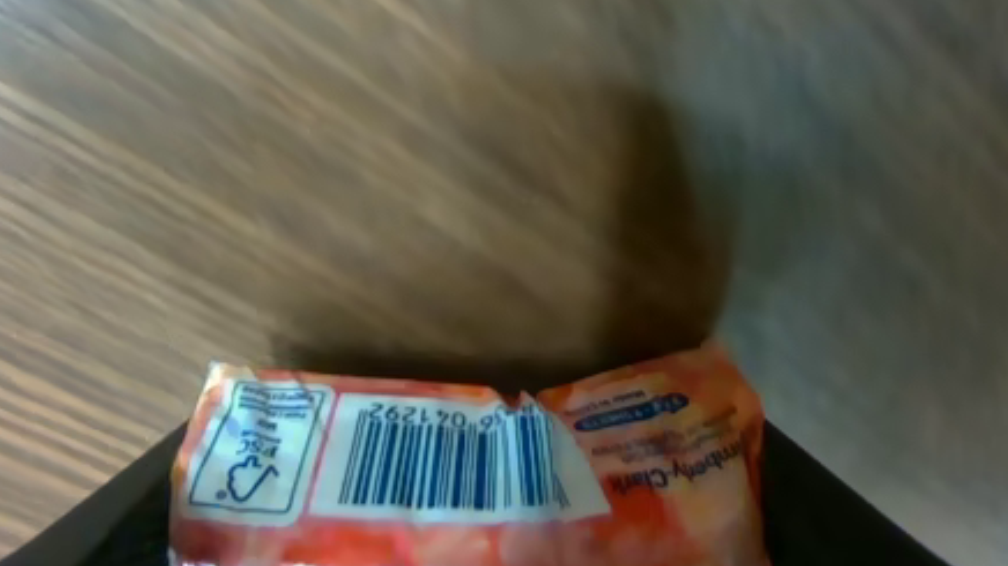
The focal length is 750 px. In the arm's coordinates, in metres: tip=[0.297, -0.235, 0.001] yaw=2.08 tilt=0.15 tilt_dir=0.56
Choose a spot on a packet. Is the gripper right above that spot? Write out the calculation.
Packet: at (479, 502)
Where the gripper would land: (473, 376)
Offset right in the image ≈ 0.001 m
Offset up in the image ≈ 0.018 m (measured in the arm's xy plane; from this camera angle, the point appears below the landing spot)
Image right, in the arm's axes = (cos(yaw), sin(yaw)) = (cos(2.08), sin(2.08)) = (-0.487, 0.873)
Image up, in the arm's axes = (-sin(yaw), cos(yaw)) = (-0.873, -0.487)
Move = offset right × image right + offset up × image up = 0.001 × (-0.487, 0.873) + 0.018 × (-0.873, -0.487) = (-0.016, -0.008) m
Goal = tip + move = (0.297, -0.235) + (-0.016, -0.008) = (0.281, -0.243) m
Distance to move = √((-0.016)² + (-0.008)²) = 0.018 m
Lined up (within 0.02 m)? 0.018 < 0.02, so yes
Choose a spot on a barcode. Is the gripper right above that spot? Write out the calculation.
Barcode: at (442, 456)
Where the gripper would land: (473, 376)
Offset right in the image ≈ -0.003 m
Offset up in the image ≈ 0.018 m (measured in the arm's xy plane; from this camera angle, the point appears below the landing spot)
Image right, in the arm's axes = (cos(yaw), sin(yaw)) = (cos(2.08), sin(2.08)) = (-0.487, 0.873)
Image up, in the arm's axes = (-sin(yaw), cos(yaw)) = (-0.873, -0.487)
Move = offset right × image right + offset up × image up = -0.003 × (-0.487, 0.873) + 0.018 × (-0.873, -0.487) = (-0.014, -0.011) m
Goal = tip + move = (0.297, -0.235) + (-0.014, -0.011) = (0.283, -0.246) m
Distance to move = √((-0.014)² + (-0.011)²) = 0.018 m
Lined up (within 0.02 m)? 0.018 < 0.02, so yes
